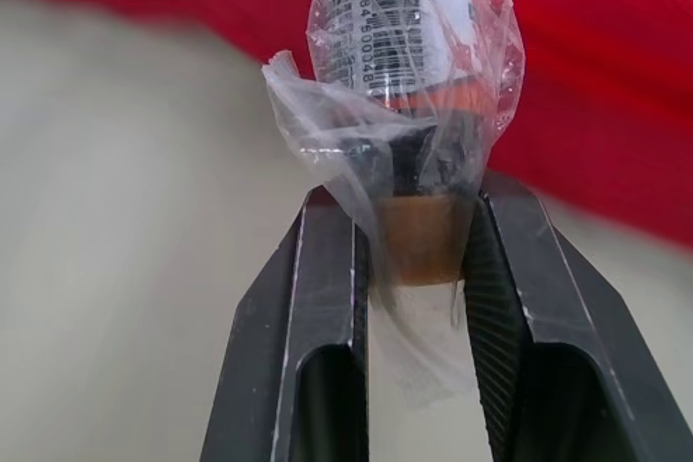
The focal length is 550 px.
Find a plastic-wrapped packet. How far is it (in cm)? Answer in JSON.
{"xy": [406, 110], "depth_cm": 7.8}
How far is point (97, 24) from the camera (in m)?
0.227
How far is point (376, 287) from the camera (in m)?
0.079
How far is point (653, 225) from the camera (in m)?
0.150
